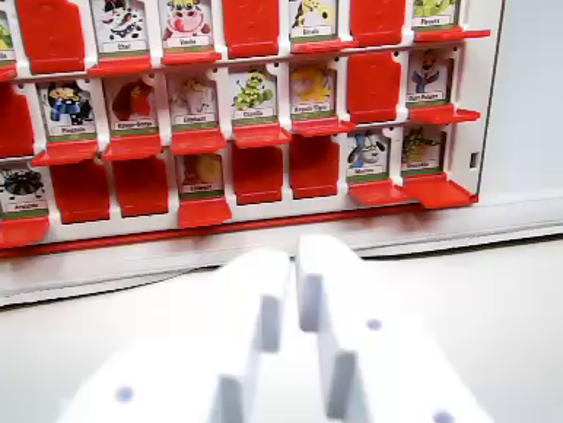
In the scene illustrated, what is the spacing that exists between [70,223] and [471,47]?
0.231m

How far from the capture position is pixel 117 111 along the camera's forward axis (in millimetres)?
254

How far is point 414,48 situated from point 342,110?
47 millimetres

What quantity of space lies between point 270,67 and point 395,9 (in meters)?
0.067

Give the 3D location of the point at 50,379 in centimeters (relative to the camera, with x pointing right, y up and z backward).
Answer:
(-12.1, -8.9, -25.8)

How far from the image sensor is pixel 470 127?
288 mm

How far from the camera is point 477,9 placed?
0.263 meters

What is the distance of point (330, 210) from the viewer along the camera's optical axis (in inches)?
11.47

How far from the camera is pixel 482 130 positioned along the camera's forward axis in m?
0.290

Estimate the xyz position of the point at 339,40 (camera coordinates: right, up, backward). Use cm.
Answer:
(2.9, 8.7, -25.7)

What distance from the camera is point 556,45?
31.1 cm

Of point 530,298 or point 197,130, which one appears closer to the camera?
point 197,130

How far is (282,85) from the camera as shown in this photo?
0.262 metres

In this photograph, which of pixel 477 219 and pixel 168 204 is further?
pixel 477 219

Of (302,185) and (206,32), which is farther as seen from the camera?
(302,185)

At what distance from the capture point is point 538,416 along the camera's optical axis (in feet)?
0.928

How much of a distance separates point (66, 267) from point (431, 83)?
0.737ft

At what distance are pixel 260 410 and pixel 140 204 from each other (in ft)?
0.417

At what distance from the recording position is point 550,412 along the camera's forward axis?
28.5 cm

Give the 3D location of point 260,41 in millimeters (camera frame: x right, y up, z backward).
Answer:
(-10, 84, -247)

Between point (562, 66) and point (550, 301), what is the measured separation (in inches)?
5.47
